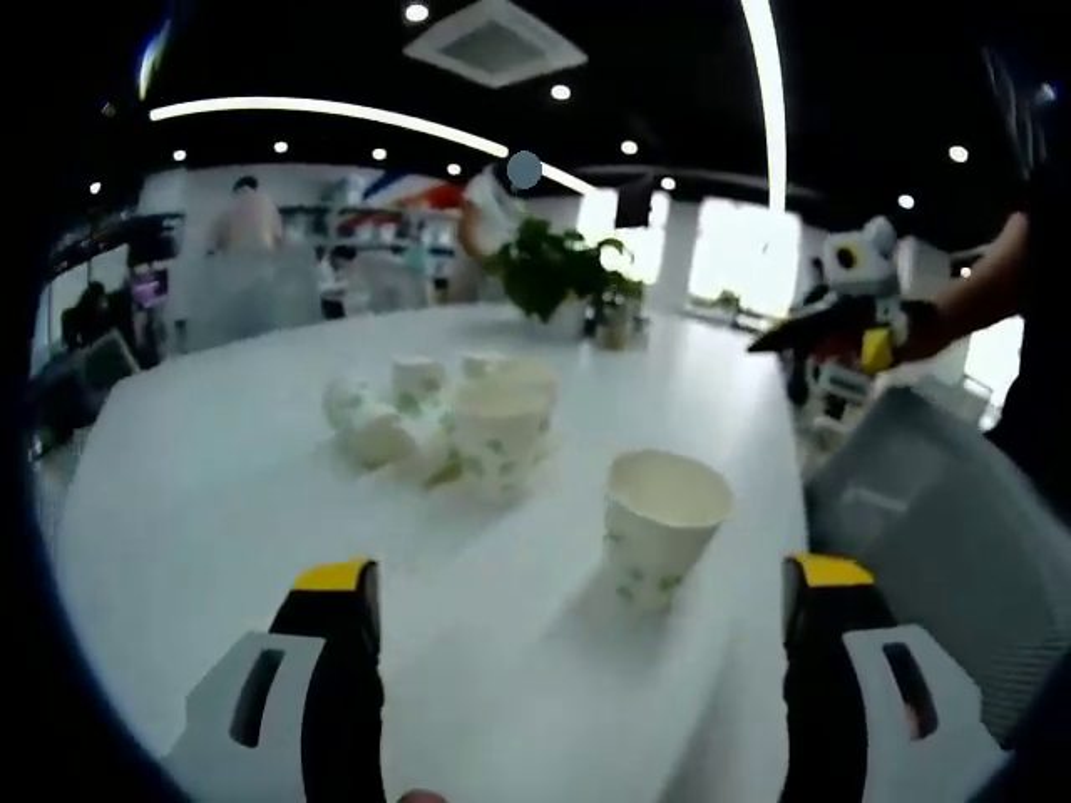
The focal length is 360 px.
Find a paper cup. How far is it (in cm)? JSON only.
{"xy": [496, 419], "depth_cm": 24.0}
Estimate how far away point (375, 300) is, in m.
2.246
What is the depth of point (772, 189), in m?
3.297
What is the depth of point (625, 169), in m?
4.247
